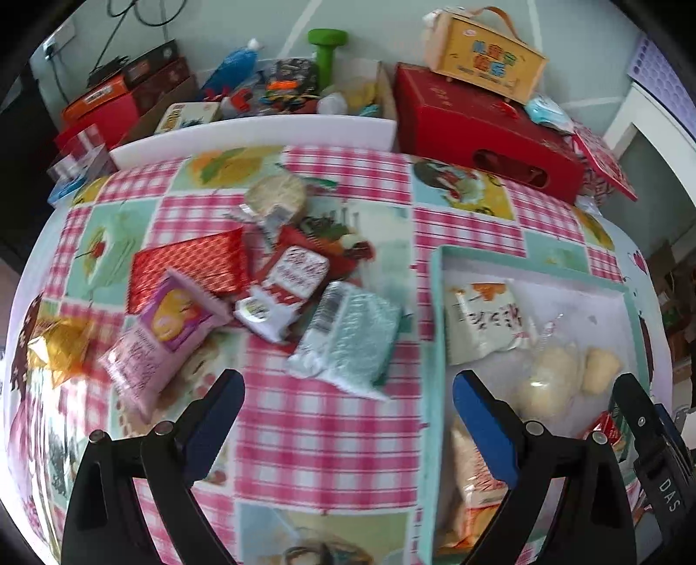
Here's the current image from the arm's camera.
Comparing the red foil packet located at (192, 265) and the pink packet located at (161, 335), the smaller distance from the camera belongs to the pink packet.
The distance between the camera and the cluttered white bin located at (261, 126) comes out to 0.24 metres.
From where the picture was taken, the red-white packet located at (283, 291) is about 0.17 metres away.
Comparing the pale green packet located at (348, 339) with the teal-rimmed white tray located at (576, 298), the object at greater depth is the teal-rimmed white tray.
